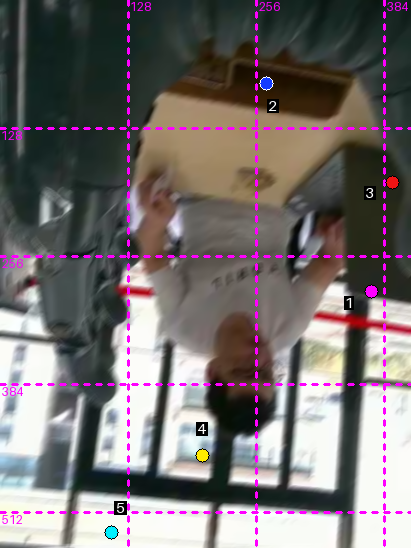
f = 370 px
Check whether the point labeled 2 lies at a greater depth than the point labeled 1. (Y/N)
N
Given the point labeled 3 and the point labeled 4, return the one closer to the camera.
the point labeled 3
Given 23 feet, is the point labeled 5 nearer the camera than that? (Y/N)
Y
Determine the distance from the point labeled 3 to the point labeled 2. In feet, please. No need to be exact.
1 foot
